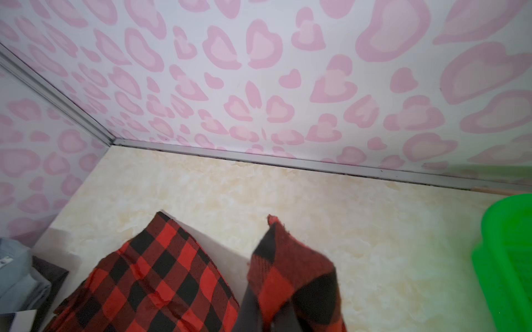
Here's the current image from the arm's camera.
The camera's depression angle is 55°.
